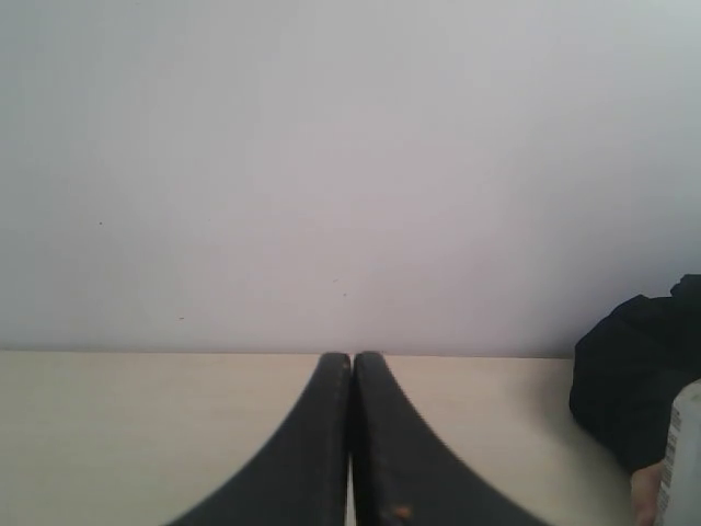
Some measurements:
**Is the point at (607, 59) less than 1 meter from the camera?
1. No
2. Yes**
2

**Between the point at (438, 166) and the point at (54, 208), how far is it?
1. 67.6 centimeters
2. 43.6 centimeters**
2

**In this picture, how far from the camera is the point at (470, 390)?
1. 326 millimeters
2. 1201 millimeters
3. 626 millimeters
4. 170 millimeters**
3

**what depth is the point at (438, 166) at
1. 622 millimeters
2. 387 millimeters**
1

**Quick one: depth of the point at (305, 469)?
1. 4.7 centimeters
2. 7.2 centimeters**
2

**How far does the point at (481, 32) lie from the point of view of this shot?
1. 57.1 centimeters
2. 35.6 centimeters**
1

